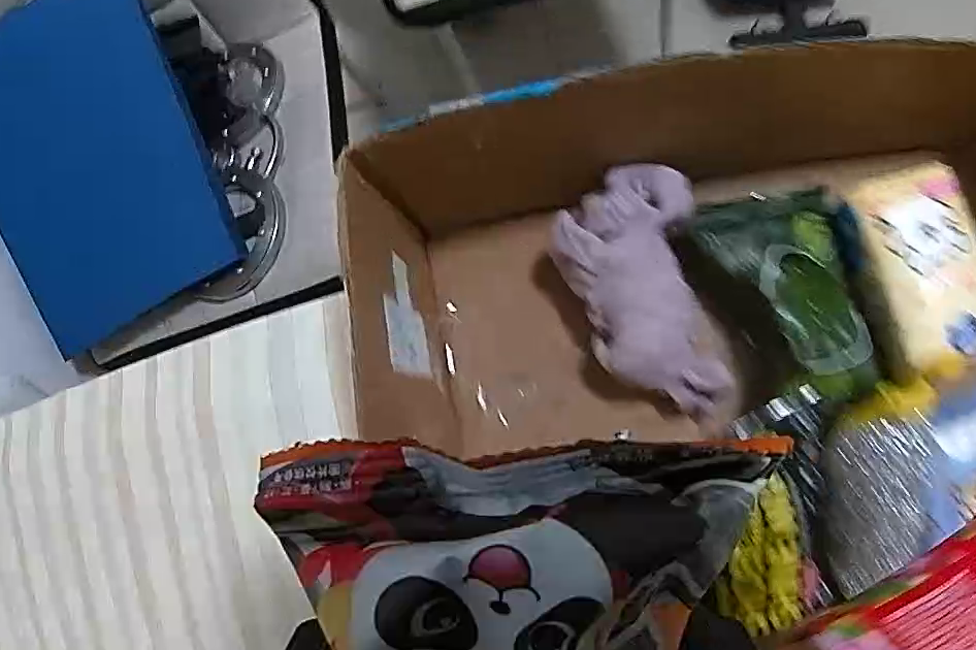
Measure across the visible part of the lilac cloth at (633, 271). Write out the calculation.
Physical span ≈ 10.2 cm
Edge pixels: (608, 172), (665, 398)
Span in pixels = √((665 − 608)² + (398 − 172)²) = 233 px
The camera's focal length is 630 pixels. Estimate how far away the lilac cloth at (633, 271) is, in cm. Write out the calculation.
Depth = focal length × physical span / span in pixels = 630 × 10.2 / 233 = 27.6 cm
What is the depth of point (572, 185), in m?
0.287
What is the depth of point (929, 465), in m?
0.236
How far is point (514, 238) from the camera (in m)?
0.315
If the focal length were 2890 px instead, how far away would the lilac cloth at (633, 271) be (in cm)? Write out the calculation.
Depth = focal length × physical span / span in pixels = 2890 × 10.2 / 233 = 126.5 cm
